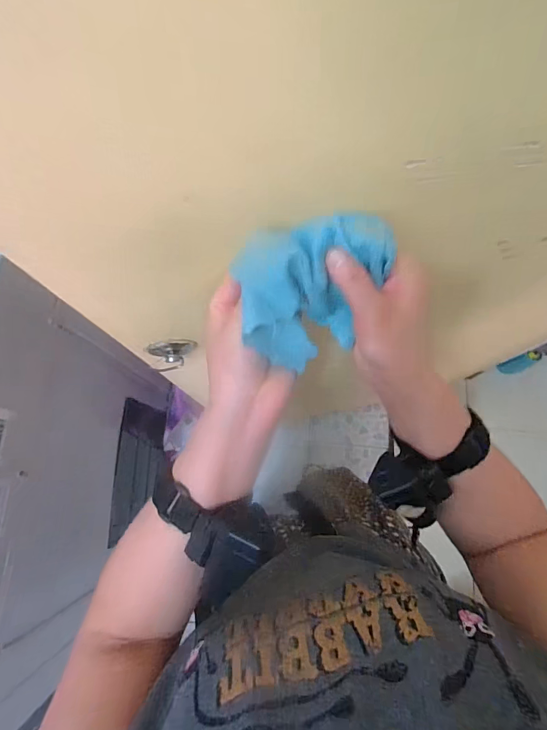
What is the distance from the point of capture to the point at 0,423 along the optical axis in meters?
0.537

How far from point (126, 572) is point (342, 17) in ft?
3.147

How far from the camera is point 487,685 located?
194 mm

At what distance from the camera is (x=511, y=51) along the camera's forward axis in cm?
69.6

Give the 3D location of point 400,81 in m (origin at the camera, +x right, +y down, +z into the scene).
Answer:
(0.246, -0.547, 0.752)

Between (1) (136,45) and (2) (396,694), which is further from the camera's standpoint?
(1) (136,45)

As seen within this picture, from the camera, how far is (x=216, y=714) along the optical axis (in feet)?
0.697

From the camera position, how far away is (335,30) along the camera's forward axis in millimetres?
745

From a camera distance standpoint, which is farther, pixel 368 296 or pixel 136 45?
pixel 136 45

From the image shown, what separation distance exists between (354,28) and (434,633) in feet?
3.153

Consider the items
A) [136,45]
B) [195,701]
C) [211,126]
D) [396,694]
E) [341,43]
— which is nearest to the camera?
[396,694]

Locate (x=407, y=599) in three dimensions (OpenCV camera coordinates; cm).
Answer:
(8.5, 14.6, 24.6)

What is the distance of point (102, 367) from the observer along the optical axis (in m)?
0.828

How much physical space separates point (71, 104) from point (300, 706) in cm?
62.3

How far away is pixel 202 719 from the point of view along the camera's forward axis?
21.3cm

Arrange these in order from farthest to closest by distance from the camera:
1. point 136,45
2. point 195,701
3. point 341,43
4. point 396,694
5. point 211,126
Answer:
point 341,43 → point 211,126 → point 136,45 → point 195,701 → point 396,694

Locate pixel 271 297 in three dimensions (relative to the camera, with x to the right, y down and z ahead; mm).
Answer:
(0, -43, 250)

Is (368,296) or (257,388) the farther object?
(257,388)

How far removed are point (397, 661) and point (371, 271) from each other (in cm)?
22.0

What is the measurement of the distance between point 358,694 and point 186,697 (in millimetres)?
98

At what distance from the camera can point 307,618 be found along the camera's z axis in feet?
0.834

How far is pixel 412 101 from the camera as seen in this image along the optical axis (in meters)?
0.755

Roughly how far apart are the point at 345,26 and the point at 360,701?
98.5cm
